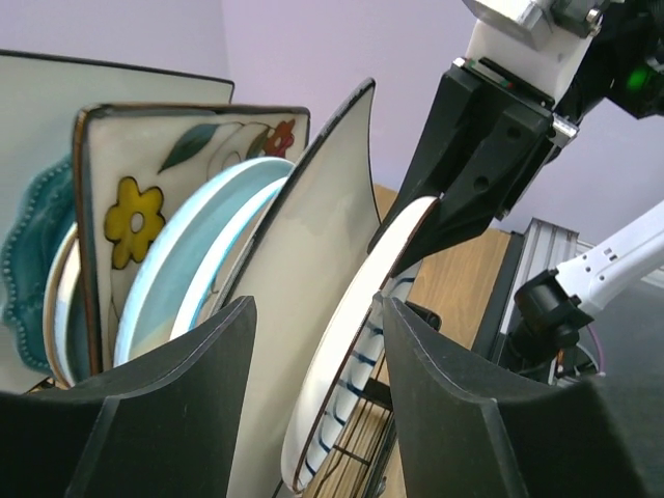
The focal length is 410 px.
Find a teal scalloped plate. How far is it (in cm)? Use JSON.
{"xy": [45, 217], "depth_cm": 23.2}
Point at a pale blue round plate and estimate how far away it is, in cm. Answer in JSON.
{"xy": [178, 251], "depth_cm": 19.9}
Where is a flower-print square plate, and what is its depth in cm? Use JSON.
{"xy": [146, 156], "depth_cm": 20.1}
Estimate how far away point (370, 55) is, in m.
0.762
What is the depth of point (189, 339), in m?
0.100
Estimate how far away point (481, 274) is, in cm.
72.7
